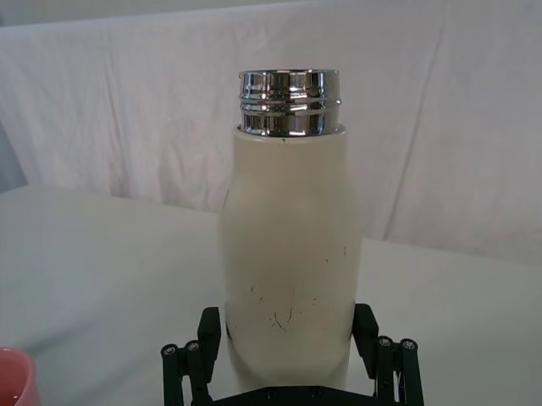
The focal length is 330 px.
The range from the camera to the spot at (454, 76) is 0.405 m.
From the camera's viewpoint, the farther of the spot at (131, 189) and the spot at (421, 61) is the spot at (131, 189).
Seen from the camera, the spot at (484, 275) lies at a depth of 0.390 m.
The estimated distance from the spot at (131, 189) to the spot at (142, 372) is 0.502 m.
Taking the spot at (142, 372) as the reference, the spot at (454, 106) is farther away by 0.146 m.
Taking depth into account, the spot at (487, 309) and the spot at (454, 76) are 0.273 m apart.
